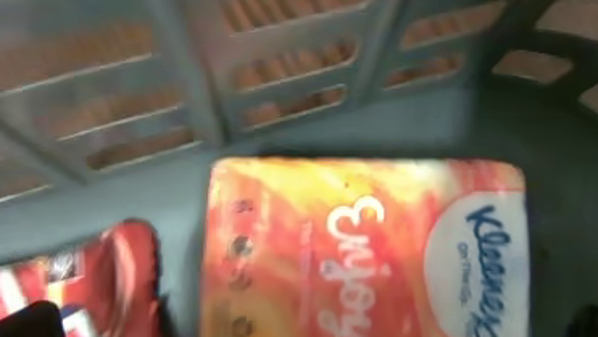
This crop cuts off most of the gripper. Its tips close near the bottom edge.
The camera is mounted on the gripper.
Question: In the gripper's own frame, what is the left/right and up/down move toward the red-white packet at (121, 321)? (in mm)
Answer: Left: 45 mm; down: 21 mm

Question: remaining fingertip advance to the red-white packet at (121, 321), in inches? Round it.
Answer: 1 in

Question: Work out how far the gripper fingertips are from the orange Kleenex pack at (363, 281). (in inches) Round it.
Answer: 1 in

